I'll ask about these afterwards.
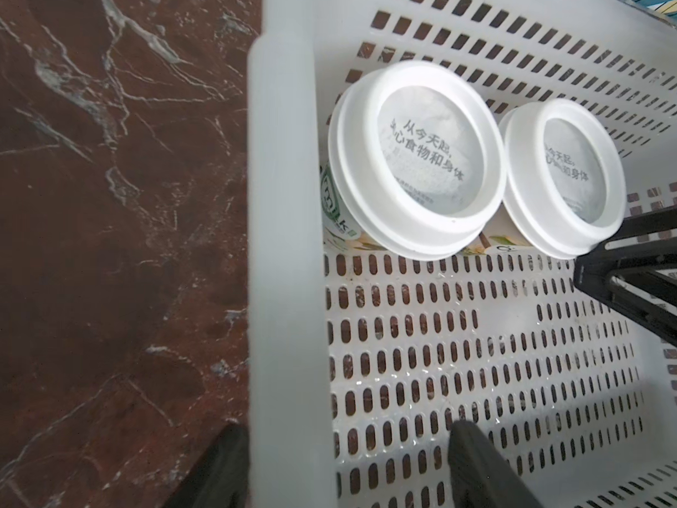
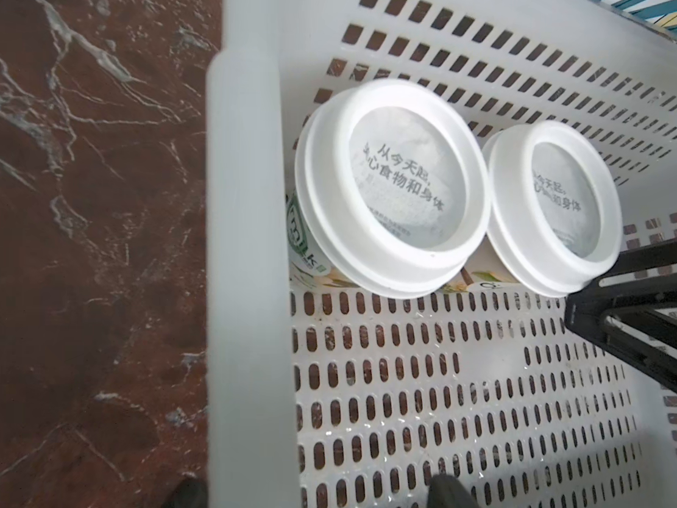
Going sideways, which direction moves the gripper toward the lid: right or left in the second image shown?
Right

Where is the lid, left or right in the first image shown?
Right

